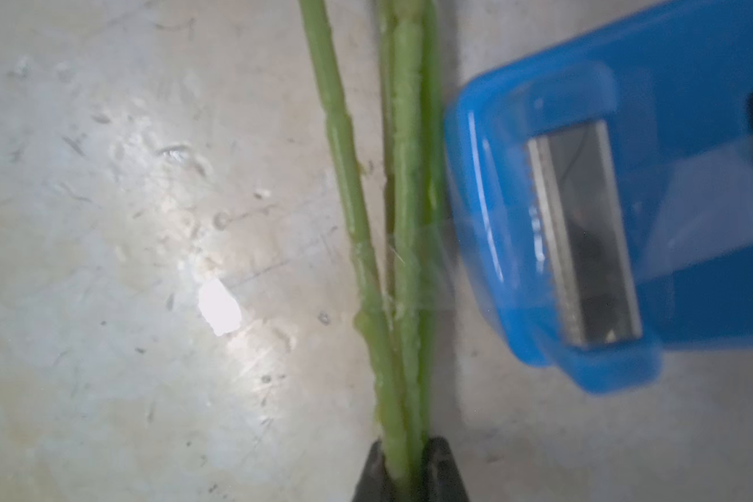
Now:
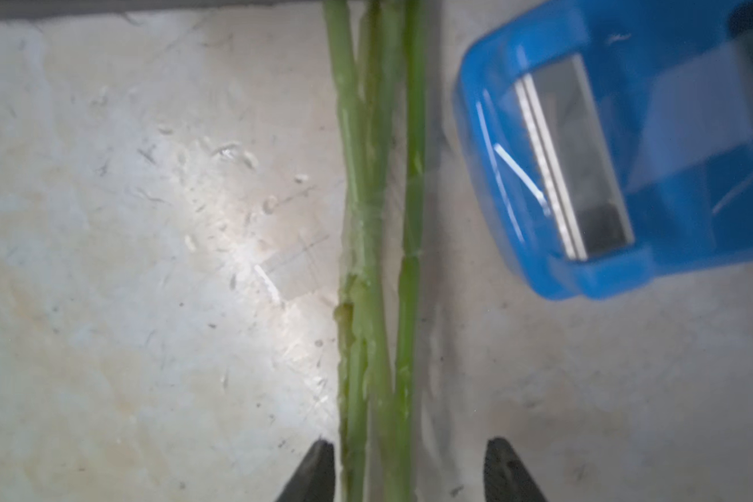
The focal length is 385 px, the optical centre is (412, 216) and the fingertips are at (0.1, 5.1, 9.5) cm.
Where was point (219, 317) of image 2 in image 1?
[149, 342]
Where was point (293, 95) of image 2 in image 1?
[261, 99]
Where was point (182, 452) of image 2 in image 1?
[89, 493]
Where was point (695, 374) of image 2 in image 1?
[657, 435]
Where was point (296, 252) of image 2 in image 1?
[248, 276]
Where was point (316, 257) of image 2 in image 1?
[272, 283]
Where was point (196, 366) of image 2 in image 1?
[116, 395]
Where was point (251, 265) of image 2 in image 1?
[194, 285]
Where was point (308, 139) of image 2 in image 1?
[274, 151]
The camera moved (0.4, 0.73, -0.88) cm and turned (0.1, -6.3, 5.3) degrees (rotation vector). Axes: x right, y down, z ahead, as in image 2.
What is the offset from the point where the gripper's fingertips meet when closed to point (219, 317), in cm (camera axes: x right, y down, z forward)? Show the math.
Match in image 1: (149, 342)
Lens distortion: small
Corrected for the turn = (149, 342) rotated by (-0.1, 6.3, -5.3) degrees = (218, 355)
Parallax in y = 355 - 317 = 38 px
Pixels from centre = 355 - 216 = 139 px
Depth = (focal length · move down - pixels from centre · move ahead) / parallax = (385 · 0.73 - 139 · (-0.88)) / 38 = (281.05 - (-122.32)) / 38 = 403.37 / 38 = 10.6 cm
Right of the camera ≈ -5.3 cm
Down from the camera ≈ 2.6 cm
From the fingertips = (right, down, depth) - fingertips = (-5.3, 2.6, 10.6) - (0.1, 5.1, 9.5) = (-5.4, -2.5, 1.1) cm
Between the fingers? no
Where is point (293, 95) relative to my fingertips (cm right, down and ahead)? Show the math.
Match in image 1: (261, 99)
Lens distortion: small
Corrected for the turn = (261, 99) rotated by (-0.1, 6.3, -5.3) degrees = (298, 116)
Parallax in y = 116 - 95 = 21 px
Pixels from centre = 116 - 216 = -100 px
Depth = (focal length · move down - pixels from centre · move ahead) / parallax = (385 · 0.73 - (-100) · (-0.88)) / 21 = (281.05 - 88) / 21 = 193.05 / 21 = 9.2 cm
Right of the camera ≈ -2.8 cm
Down from the camera ≈ -2.7 cm
From the fingertips = (right, down, depth) - fingertips = (-2.8, -2.7, 9.2) - (0.1, 5.1, 9.5) = (-2.9, -7.8, -0.3) cm
Between the fingers? no
